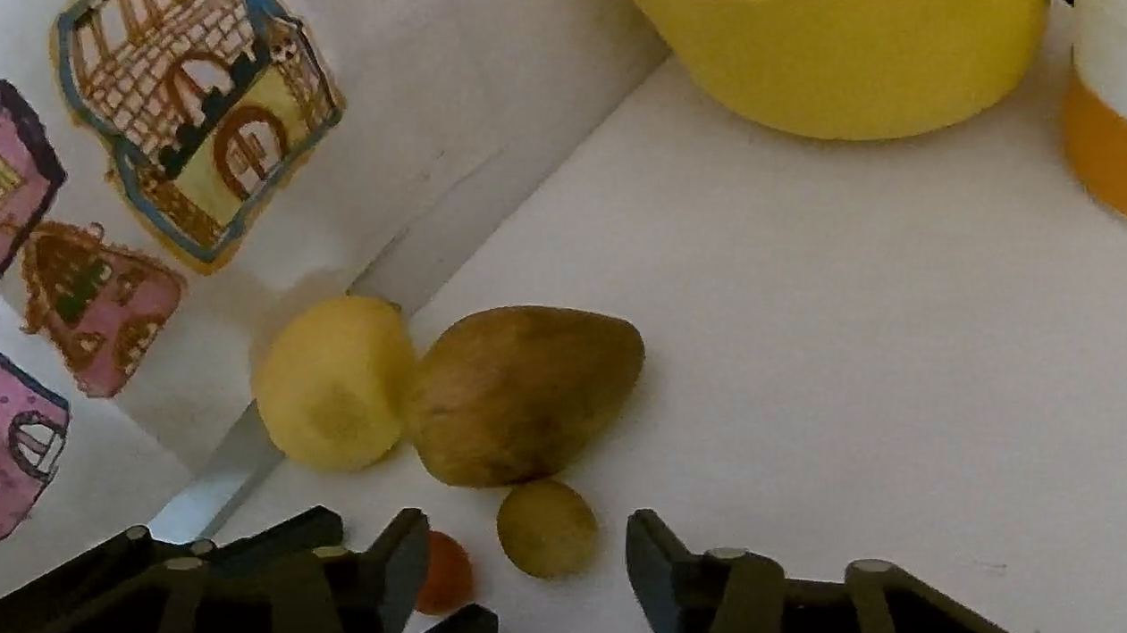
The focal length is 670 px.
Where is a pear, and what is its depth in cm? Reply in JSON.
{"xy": [516, 388], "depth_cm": 17.5}
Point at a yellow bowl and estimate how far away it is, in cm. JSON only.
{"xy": [908, 50], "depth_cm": 16.3}
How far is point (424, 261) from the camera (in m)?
0.271
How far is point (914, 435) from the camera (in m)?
0.164
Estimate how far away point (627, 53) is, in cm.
30.1
